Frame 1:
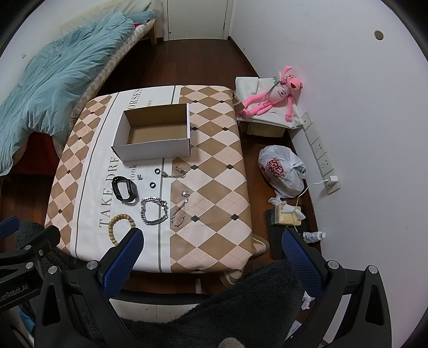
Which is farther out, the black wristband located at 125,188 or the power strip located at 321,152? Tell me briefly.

Looks like the power strip.

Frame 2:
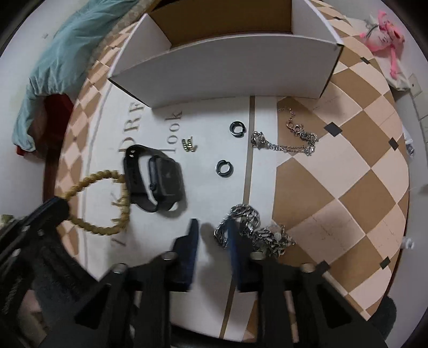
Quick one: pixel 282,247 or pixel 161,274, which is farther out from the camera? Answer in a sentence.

It's pixel 282,247.

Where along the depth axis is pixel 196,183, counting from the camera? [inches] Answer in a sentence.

The camera is 5.7 in from pixel 196,183.

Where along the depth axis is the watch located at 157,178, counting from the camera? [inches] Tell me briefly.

Estimated at 4.7 in.

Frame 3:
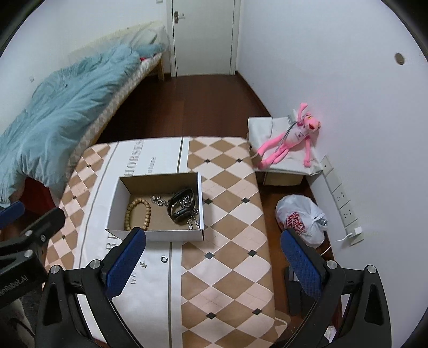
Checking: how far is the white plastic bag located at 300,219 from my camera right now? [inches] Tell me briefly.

24.0 in.

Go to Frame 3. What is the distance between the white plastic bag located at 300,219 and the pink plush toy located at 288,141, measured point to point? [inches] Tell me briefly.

About 16.5 in apart.

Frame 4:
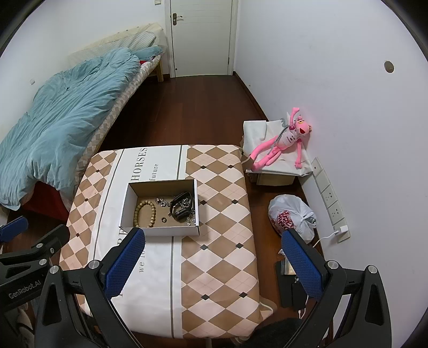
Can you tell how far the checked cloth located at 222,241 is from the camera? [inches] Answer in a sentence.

It's about 14.9 in away.

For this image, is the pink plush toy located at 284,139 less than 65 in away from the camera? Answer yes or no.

Yes

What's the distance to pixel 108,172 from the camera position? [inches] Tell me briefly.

Roughly 19.3 in from the viewpoint.

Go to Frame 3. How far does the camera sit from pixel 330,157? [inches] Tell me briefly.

Maybe 25.0 in.

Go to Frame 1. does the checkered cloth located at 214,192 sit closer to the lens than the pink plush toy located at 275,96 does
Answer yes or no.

Yes

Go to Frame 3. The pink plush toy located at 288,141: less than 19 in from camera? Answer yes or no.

No

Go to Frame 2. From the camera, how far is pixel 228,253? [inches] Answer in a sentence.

The depth is 5.1 in.

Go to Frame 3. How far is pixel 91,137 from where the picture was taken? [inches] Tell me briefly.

Estimated at 22.2 in.

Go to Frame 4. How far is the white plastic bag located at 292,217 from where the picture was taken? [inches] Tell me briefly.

27.0 in, roughly.

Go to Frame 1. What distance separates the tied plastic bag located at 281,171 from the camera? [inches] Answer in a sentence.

The tied plastic bag located at 281,171 sits about 28.2 in away.

